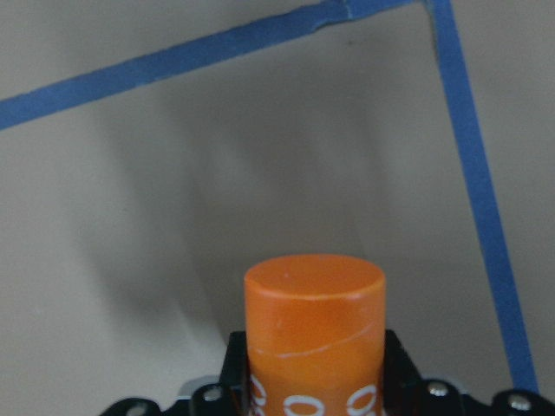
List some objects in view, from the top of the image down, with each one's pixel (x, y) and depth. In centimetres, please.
- blue tape: [183, 58]; 14.5 cm
- blue tape: [452, 66]; 14.8 cm

